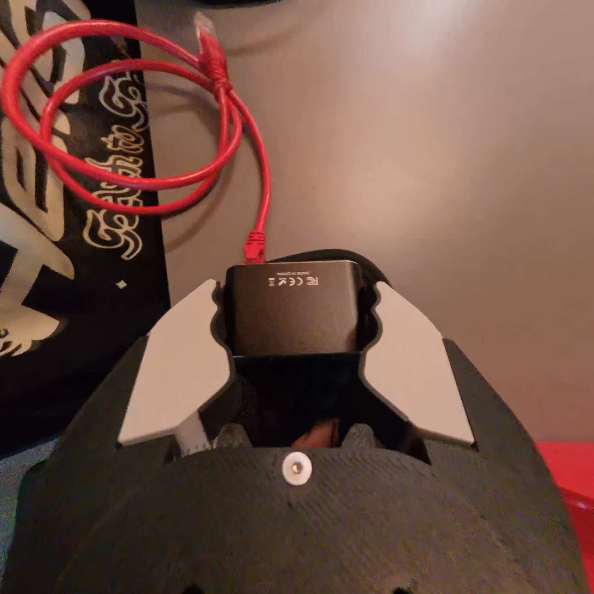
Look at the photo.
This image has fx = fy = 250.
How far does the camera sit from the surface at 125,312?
I'd say 203mm.

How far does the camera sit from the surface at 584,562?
I'd say 148mm.

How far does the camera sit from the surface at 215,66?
I'd say 174mm.

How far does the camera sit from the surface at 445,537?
I'd say 41mm.

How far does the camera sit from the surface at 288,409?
I'd say 148mm.

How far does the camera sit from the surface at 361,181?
I'd say 191mm.

